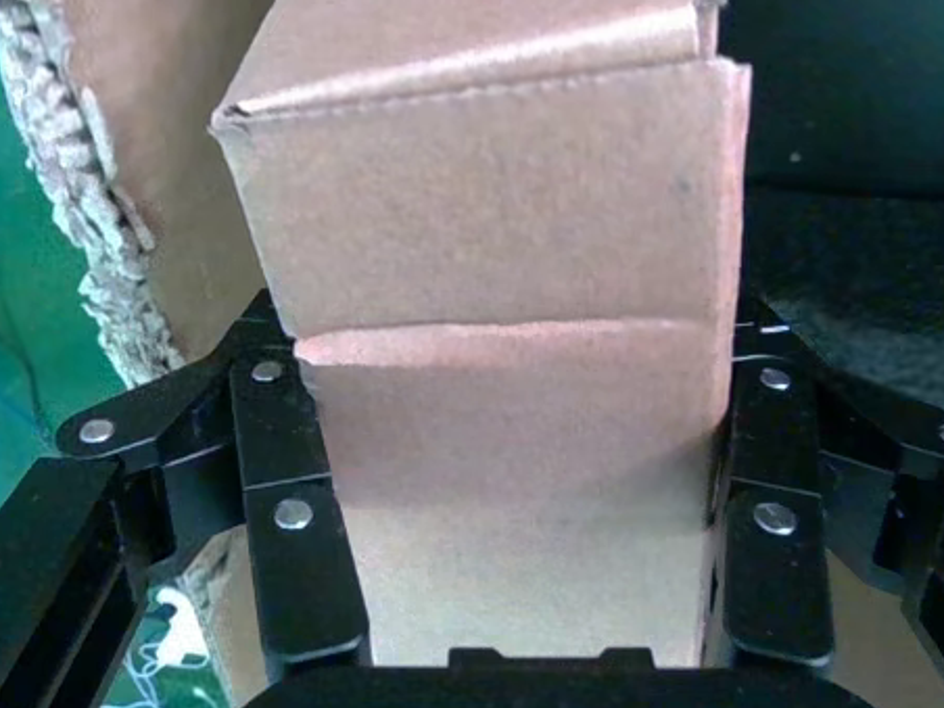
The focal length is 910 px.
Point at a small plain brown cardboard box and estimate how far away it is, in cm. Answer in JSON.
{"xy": [477, 128], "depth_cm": 10.5}
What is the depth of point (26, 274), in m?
1.67
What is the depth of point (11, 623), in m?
0.08
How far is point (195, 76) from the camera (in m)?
0.23
